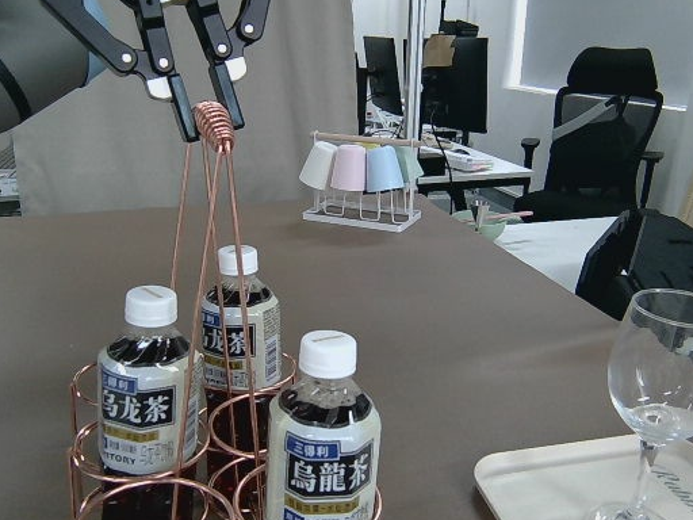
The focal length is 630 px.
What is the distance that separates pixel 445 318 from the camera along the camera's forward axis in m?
0.87

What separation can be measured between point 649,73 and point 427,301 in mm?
2669

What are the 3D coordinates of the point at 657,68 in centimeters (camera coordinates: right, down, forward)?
(163.9, -101.1, 333.4)

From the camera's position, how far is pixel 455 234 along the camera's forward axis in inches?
48.98

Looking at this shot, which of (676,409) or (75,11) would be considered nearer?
(75,11)

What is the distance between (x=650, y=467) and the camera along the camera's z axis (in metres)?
0.47

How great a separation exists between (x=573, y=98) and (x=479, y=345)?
2817 mm

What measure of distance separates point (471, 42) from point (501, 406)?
1.78 m

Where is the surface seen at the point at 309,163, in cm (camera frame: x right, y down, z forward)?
(-7.6, -19.8, 128.8)

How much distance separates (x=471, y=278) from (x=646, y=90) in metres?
2.56

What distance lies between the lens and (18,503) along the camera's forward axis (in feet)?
1.71

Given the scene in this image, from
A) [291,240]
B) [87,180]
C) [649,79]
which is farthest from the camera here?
[649,79]

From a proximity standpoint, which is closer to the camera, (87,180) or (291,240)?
(291,240)

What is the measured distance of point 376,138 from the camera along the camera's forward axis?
1294 mm

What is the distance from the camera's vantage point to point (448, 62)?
2.27m

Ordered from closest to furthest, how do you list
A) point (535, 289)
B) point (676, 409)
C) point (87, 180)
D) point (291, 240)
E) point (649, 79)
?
1. point (676, 409)
2. point (535, 289)
3. point (291, 240)
4. point (87, 180)
5. point (649, 79)

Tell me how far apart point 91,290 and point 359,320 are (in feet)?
1.40

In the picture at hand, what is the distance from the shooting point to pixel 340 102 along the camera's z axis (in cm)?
203.7

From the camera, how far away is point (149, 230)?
4.142 feet

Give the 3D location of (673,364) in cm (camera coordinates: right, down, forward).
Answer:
(21.1, 6.8, 40.4)

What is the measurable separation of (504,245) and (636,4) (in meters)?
2.65

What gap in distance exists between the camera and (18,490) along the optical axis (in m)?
0.54

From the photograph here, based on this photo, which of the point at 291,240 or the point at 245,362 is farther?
the point at 291,240
